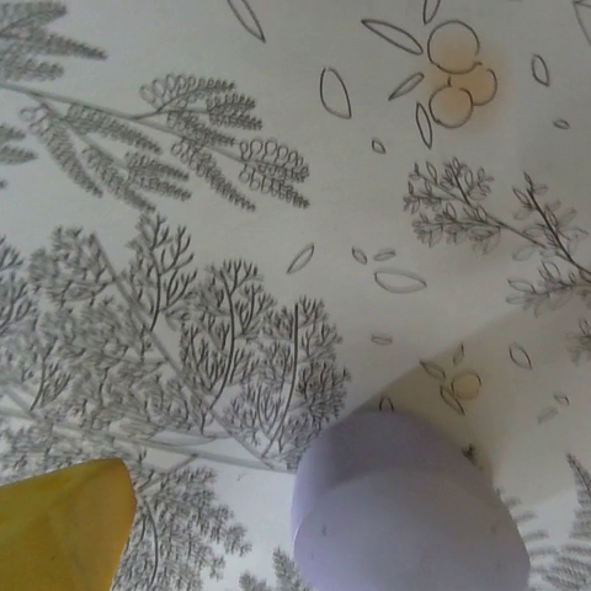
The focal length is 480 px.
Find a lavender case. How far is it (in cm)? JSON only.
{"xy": [402, 505], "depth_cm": 9.3}
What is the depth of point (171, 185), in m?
0.089
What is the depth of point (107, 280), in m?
0.094
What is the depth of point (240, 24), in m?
0.081
